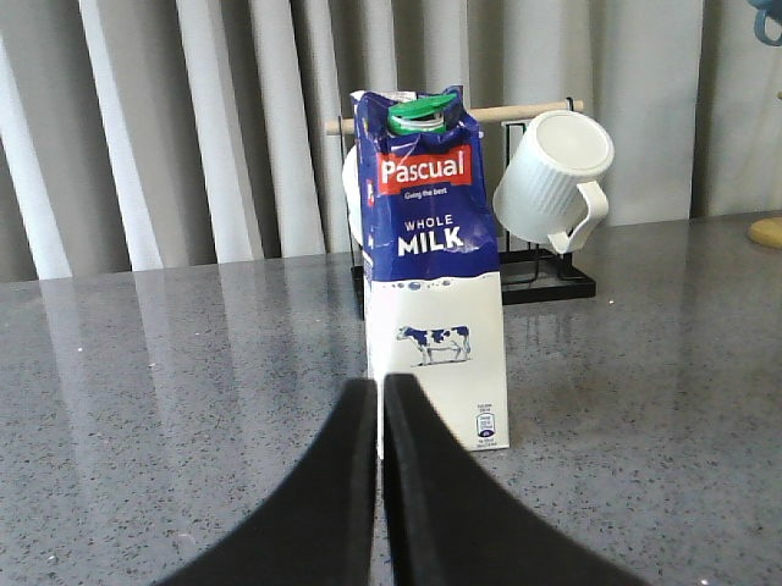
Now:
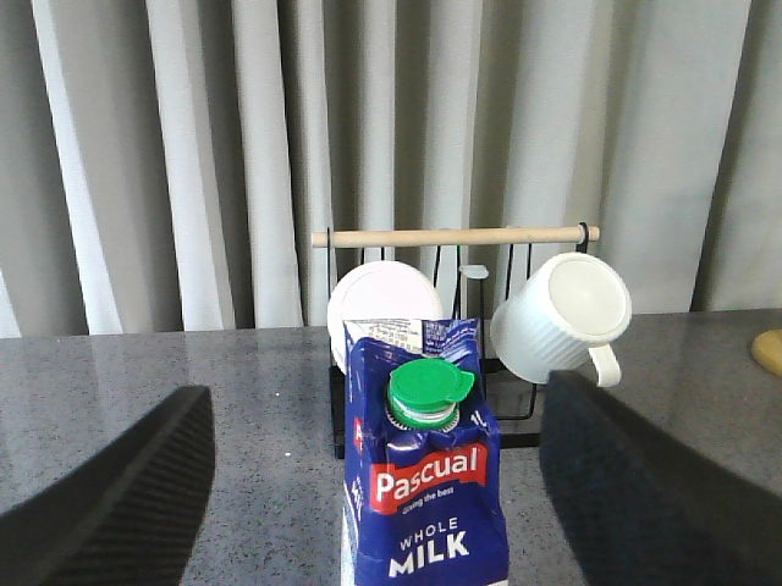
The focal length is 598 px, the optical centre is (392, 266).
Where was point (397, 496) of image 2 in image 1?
[399, 179]
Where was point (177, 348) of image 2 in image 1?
[213, 272]
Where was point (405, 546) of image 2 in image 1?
[409, 228]
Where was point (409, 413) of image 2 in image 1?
[404, 124]
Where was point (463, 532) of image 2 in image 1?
[458, 227]
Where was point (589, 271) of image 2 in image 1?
[573, 123]
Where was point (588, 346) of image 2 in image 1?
[576, 181]
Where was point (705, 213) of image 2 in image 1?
[692, 117]
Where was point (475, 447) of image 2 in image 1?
[461, 150]
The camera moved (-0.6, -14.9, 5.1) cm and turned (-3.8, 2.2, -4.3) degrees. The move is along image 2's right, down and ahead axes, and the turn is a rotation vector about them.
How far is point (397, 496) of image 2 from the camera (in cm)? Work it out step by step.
Same point in image 1: (399, 179)
Lens distortion: small
Without the rotation = (399, 179) rotated by (3.8, -2.2, 4.3) degrees = (384, 138)
Disparity in y = 138 − 496 = -358 px
Pixels from centre = 138 − 266 = -128 px
Depth = (focal length × move down − pixels from centre × move ahead) / disparity = (598 × (-14.9) − (-128) × 5.1) / (-358) = (-8910.2 − (-652.8)) / (-358) = -8257.4 / (-358) = 23.1 cm
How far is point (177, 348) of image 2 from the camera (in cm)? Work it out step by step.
Same point in image 1: (213, 272)
Lens distortion: small
Without the rotation = (213, 272) rotated by (3.8, -2.2, 4.3) degrees = (189, 218)
Disparity in y = 218 − 348 = -130 px
Pixels from centre = 218 − 266 = -48 px
Depth = (focal length × move down − pixels from centre × move ahead) / disparity = (598 × (-14.9) − (-48) × 5.1) / (-130) = (-8910.2 − (-244.8)) / (-130) = -8665.4 / (-130) = 66.7 cm
